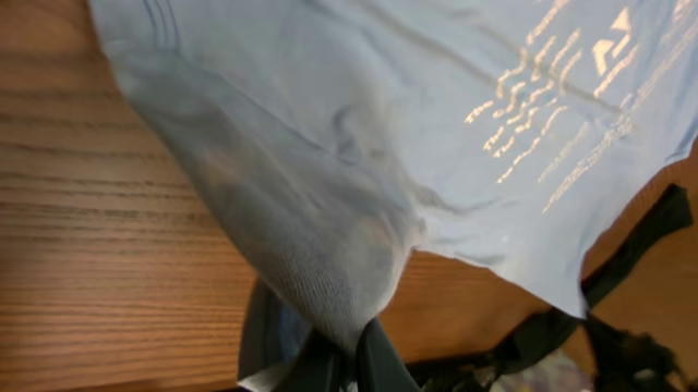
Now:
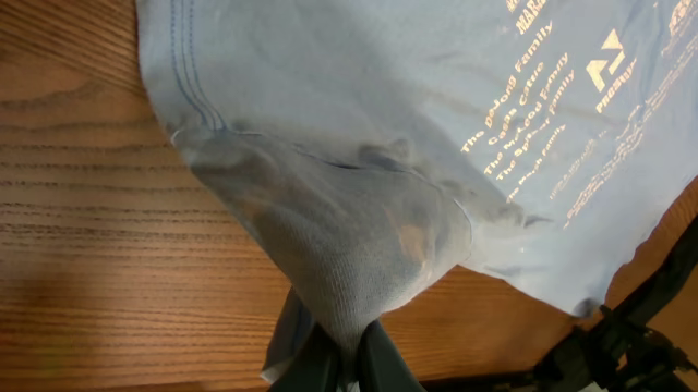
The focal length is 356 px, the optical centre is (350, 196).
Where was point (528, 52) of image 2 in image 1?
[543, 22]
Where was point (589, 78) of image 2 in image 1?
[594, 60]
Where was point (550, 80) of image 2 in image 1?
[558, 56]
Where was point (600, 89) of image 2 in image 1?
[601, 73]
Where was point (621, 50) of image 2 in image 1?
[627, 32]
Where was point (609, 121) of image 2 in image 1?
[607, 106]
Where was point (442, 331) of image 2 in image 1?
[416, 316]
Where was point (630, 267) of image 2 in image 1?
[591, 252]
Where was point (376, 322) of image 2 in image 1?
on the gripper
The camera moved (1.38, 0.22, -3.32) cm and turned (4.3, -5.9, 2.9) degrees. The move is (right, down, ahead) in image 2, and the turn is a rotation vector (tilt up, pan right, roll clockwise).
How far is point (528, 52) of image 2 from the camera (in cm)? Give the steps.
Match in image 1: (543, 22)
Lens distortion: small
With the camera's turn undone = (543, 22) rotated by (-4.3, 5.9, -2.9) degrees = (576, 34)
Disparity in x = 576 − 528 = 48 px
Pixels from centre = 576 − 350 = 226 px
Depth = (focal length × move right − pixels from centre × move ahead) ÷ disparity = (356 × 1.38 − 226 × (-3.32)) ÷ 48 = (491.28 − (-750.32)) ÷ 48 = 1241.6 ÷ 48 = 25.9 cm
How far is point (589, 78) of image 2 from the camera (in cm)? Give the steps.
Match in image 1: (594, 60)
Lens distortion: small
With the camera's turn undone = (594, 60) rotated by (-4.3, 5.9, -2.9) degrees = (637, 67)
Disparity in x = 637 − 589 = 48 px
Pixels from centre = 637 − 350 = 287 px
Depth = (focal length × move right − pixels from centre × move ahead) ÷ disparity = (356 × 1.38 − 287 × (-3.32)) ÷ 48 = (491.28 − (-952.84)) ÷ 48 = 1444.12 ÷ 48 = 30.1 cm
